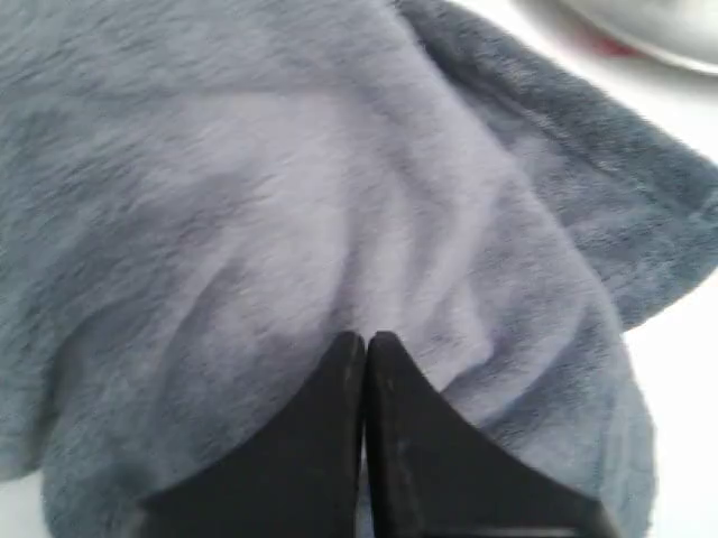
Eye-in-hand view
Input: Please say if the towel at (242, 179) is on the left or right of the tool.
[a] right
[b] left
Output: b
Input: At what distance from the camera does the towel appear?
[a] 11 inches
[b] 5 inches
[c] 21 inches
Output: b
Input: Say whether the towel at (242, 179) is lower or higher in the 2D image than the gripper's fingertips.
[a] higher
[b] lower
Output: a
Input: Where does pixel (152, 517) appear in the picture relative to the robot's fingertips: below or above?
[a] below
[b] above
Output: a
